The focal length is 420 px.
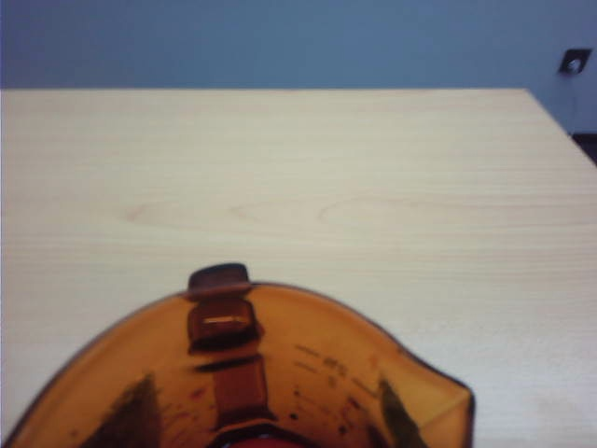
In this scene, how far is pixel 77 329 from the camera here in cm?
21.9

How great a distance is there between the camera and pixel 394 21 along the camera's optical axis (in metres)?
1.374

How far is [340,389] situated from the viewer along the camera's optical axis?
74 mm

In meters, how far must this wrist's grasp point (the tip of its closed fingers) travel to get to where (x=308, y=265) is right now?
0.158

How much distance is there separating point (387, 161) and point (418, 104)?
0.106 metres

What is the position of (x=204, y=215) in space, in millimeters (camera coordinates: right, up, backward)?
(-67, 5, -285)

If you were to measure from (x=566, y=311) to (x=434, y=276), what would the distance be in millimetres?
70

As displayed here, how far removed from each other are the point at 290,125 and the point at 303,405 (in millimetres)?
315

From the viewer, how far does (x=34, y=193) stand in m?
0.300

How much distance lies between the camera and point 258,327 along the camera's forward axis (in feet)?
0.254

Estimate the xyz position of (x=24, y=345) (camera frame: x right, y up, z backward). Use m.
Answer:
(-0.139, -0.061, -0.212)

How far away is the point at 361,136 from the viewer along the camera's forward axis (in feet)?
1.187

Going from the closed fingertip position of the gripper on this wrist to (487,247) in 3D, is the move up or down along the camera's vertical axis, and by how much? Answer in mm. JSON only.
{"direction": "up", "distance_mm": 22}

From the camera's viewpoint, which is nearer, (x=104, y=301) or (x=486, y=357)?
(x=486, y=357)

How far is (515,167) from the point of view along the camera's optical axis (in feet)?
1.080

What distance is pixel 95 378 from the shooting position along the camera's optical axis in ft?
0.214

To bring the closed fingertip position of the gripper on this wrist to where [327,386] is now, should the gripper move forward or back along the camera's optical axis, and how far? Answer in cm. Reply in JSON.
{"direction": "back", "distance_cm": 1.9}

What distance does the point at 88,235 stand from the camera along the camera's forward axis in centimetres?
27.0

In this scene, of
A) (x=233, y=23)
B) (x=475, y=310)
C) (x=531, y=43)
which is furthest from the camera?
(x=531, y=43)

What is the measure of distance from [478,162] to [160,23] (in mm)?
1297

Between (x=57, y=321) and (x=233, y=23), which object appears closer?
(x=57, y=321)

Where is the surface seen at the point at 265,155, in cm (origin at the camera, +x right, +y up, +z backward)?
(-3.1, 5.4, -34.0)

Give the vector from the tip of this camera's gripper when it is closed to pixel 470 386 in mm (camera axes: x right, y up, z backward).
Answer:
(86, -39, -101)

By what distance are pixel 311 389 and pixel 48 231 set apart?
254mm

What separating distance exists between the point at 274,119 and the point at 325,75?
1.166 metres

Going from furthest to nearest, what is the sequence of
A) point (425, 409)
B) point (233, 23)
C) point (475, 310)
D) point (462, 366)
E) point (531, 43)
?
point (531, 43) → point (233, 23) → point (475, 310) → point (462, 366) → point (425, 409)

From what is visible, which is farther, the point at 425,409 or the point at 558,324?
the point at 558,324
